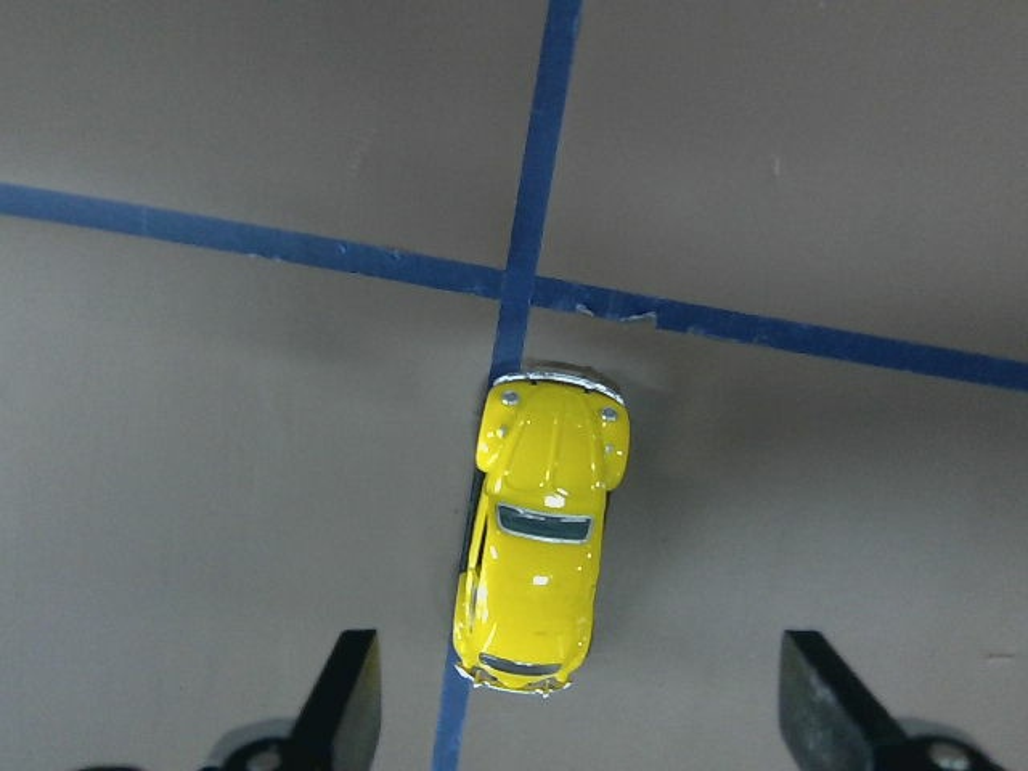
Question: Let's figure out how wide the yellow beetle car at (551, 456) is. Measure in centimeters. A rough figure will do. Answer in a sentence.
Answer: The true width of the yellow beetle car at (551, 456) is 4 cm.

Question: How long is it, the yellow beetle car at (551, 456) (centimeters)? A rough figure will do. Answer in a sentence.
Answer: The true length of the yellow beetle car at (551, 456), not its pixel size, is 10 cm.

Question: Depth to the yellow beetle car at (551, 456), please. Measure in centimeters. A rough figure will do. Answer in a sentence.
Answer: From the viewpoint of this photo, the yellow beetle car at (551, 456) is 22 cm away.

